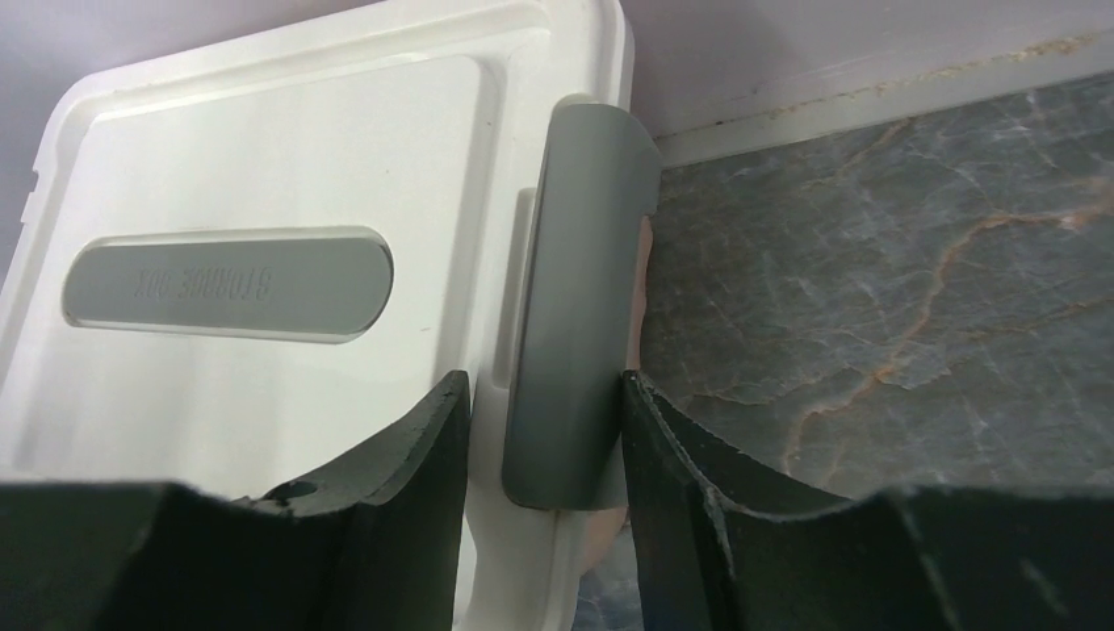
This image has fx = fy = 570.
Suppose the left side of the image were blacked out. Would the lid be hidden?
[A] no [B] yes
[B]
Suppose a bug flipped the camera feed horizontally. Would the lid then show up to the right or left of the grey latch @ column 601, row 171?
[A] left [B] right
[B]
